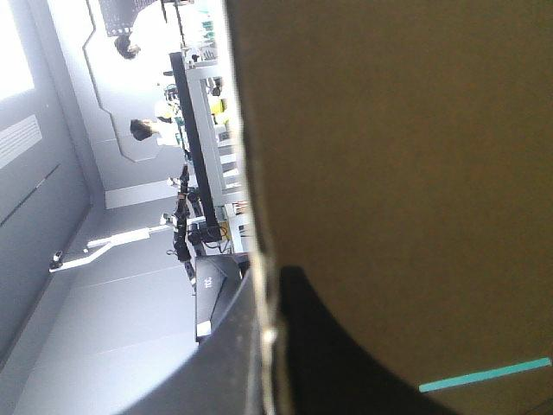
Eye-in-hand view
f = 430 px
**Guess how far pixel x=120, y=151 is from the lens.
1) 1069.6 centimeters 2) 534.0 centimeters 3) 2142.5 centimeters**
2

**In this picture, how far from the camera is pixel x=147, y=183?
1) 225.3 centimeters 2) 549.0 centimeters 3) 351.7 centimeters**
2

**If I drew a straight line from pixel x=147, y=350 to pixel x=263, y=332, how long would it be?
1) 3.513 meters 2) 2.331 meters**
1

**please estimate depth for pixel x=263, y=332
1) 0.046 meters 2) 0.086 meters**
2

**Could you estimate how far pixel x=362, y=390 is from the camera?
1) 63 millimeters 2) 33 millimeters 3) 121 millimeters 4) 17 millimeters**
1

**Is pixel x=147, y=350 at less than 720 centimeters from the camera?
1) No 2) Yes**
2

